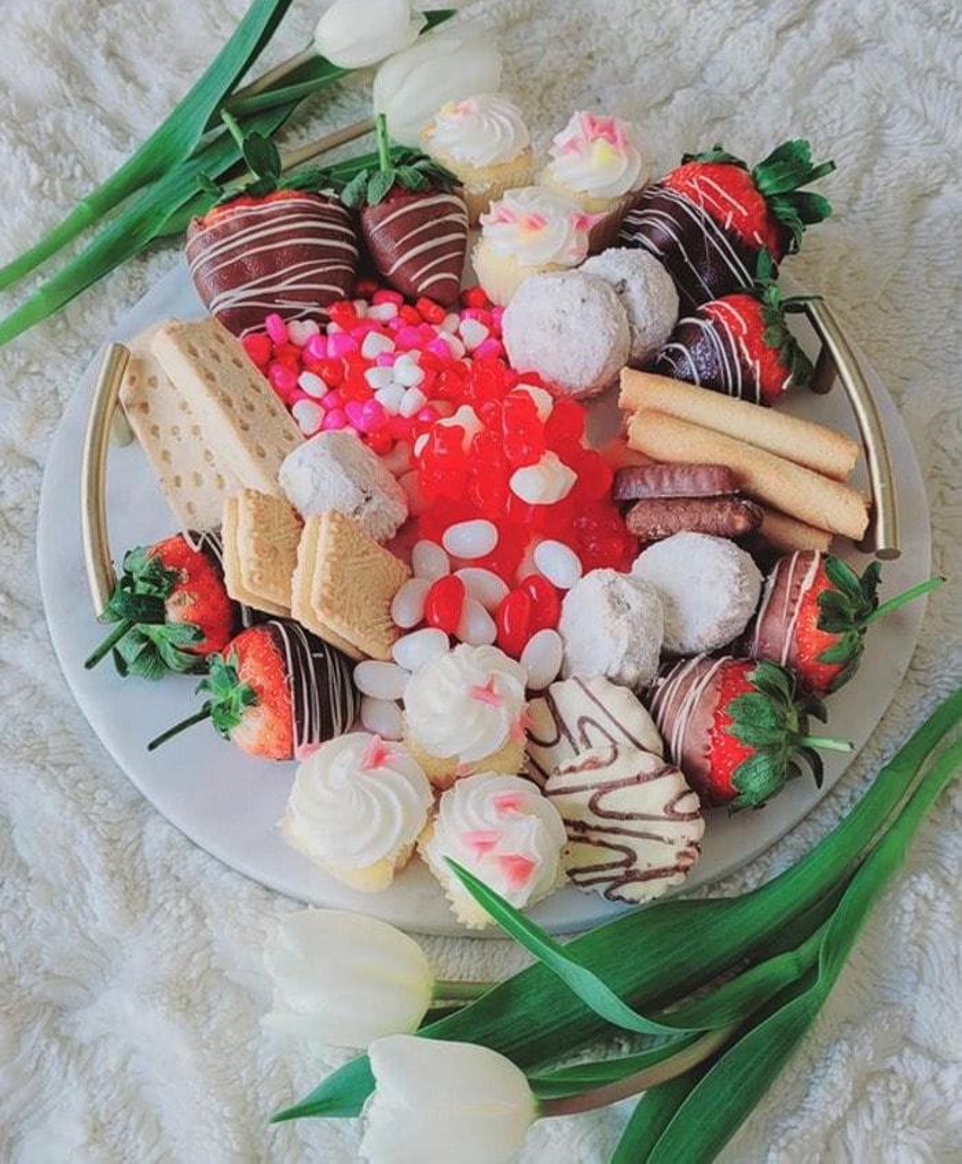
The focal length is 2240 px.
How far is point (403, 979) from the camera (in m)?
0.647
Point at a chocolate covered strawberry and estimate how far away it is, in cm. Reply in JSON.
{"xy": [275, 693], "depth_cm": 69.4}
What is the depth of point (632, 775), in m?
0.684
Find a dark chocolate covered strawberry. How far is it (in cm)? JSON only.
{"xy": [726, 217], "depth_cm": 78.0}
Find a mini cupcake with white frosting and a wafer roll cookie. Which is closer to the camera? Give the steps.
Mini cupcake with white frosting: pixel (358, 810), depth ≈ 67.0 cm
Wafer roll cookie: pixel (742, 421), depth ≈ 75.2 cm
Comparison: 67.0 < 75.2
Closer: mini cupcake with white frosting
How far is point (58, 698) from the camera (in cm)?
75.1
